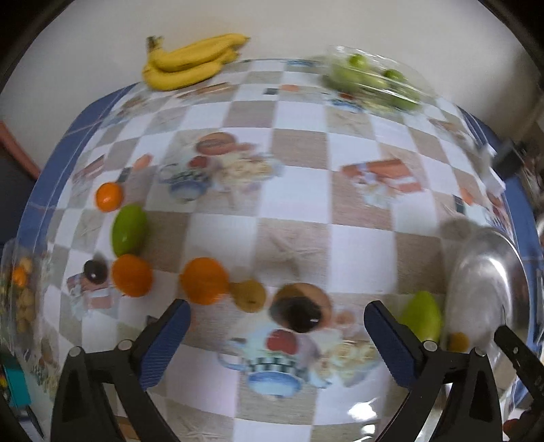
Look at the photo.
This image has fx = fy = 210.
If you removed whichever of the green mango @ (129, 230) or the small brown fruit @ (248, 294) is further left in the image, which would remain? the small brown fruit
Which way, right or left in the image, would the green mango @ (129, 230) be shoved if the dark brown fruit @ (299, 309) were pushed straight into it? left
